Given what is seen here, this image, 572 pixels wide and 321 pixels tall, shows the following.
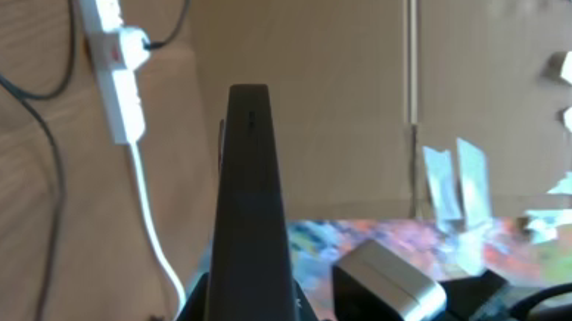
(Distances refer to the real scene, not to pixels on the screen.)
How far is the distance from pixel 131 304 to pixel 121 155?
0.689 feet

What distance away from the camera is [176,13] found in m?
0.879

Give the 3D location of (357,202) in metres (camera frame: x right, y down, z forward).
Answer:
(0.155, 0.091, 1.074)

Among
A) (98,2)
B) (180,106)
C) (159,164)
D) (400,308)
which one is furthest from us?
(180,106)

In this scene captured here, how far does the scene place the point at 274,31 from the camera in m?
0.944

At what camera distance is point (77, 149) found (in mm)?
545

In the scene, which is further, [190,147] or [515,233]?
[515,233]

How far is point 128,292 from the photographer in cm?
66.4

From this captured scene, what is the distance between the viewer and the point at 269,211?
88 mm

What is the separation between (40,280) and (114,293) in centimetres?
15.7

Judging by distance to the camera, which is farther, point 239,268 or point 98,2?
point 98,2

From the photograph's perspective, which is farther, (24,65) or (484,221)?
(484,221)

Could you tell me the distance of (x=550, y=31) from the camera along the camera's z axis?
35.22 inches

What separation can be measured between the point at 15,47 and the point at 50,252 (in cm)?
21.2

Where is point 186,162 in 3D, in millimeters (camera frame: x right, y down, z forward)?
(-191, 3, 909)

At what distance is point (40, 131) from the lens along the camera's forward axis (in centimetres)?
47.7

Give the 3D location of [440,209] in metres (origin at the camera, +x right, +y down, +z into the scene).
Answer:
(0.330, 0.105, 1.062)

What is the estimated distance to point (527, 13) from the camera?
2.908 ft

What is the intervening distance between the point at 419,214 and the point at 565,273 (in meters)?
0.345

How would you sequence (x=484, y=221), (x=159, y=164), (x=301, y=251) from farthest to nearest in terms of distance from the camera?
(x=301, y=251) → (x=484, y=221) → (x=159, y=164)

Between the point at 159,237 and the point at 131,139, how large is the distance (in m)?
0.205

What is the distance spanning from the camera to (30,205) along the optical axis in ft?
1.512

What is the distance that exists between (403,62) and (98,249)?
2.155 ft
